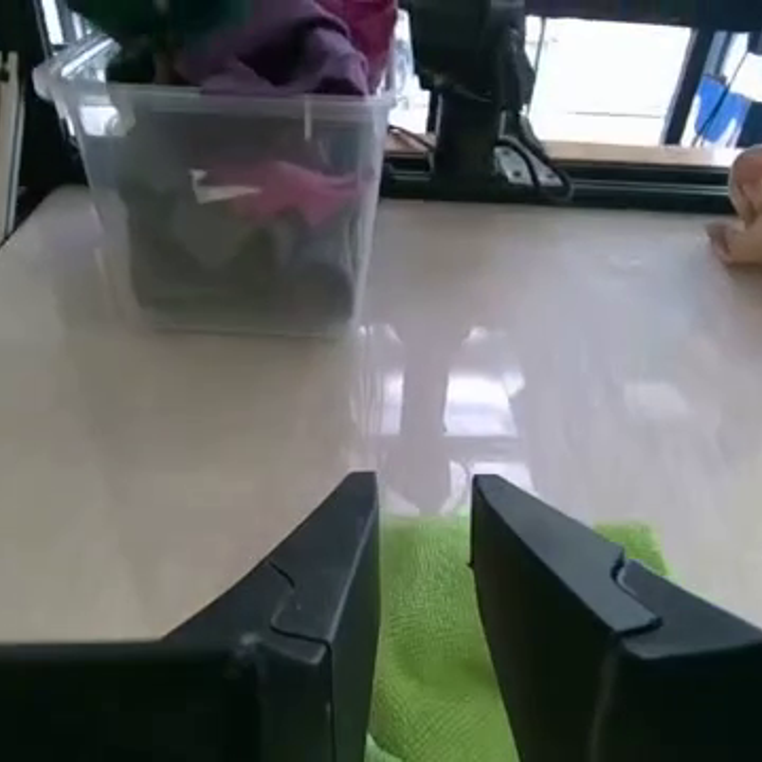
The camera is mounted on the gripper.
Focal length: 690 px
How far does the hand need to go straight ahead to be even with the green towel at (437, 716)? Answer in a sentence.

It's 0.084 m.

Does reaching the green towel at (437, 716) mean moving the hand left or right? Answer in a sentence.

I'd say right.

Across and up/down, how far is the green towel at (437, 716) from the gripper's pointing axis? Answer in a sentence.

It's 0.013 m to the right and 0.134 m down.

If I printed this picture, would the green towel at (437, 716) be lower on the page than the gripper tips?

Yes.

